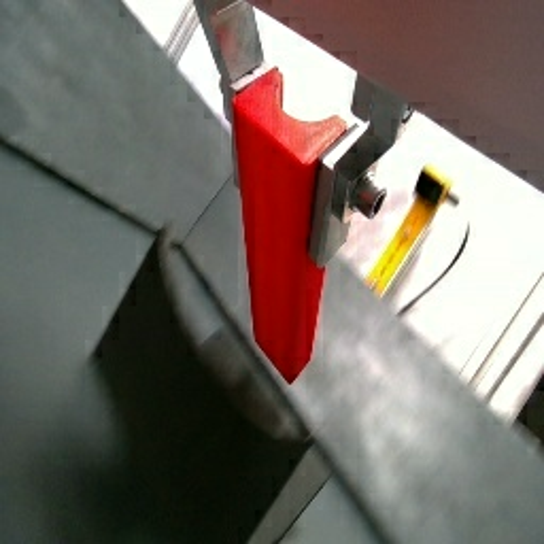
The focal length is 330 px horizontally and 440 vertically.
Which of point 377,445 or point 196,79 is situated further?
point 196,79

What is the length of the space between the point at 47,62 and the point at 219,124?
11.57 inches

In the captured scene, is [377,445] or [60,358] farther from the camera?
[377,445]

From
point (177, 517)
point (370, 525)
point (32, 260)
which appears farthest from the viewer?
point (370, 525)

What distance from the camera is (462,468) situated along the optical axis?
34.6 cm

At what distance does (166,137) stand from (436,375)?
1.412 ft

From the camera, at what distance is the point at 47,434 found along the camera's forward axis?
140 mm

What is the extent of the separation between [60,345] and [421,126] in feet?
1.995

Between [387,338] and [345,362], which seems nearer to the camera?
[345,362]

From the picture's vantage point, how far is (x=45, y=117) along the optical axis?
32.6cm

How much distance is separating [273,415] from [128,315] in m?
0.114

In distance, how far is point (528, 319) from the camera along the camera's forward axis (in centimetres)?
44.2

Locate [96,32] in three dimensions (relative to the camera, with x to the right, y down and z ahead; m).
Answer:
(-0.196, -0.210, 0.382)

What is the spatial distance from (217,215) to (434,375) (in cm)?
35.5

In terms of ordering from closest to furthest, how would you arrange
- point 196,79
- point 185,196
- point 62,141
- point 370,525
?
1. point 370,525
2. point 62,141
3. point 185,196
4. point 196,79

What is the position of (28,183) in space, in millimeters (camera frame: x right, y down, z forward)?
(-208, -60, 290)

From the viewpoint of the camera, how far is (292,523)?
0.666ft

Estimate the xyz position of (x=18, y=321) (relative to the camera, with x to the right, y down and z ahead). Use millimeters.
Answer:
(-129, 19, 171)

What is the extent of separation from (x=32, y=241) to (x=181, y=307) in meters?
0.139

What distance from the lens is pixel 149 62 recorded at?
451 mm

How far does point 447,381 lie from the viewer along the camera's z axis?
1.337 ft

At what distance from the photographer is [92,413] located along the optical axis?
0.543ft

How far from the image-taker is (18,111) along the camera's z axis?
306 millimetres
